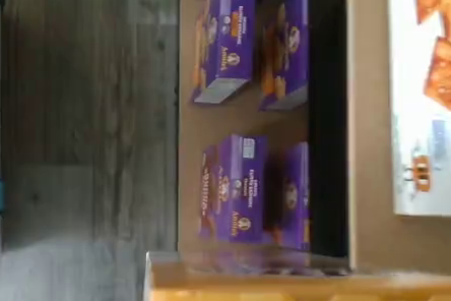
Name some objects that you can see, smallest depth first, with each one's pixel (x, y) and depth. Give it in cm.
- purple box: [232, 173], 78.3 cm
- purple box: [296, 235], 80.1 cm
- cardboard box: [286, 202], 83.7 cm

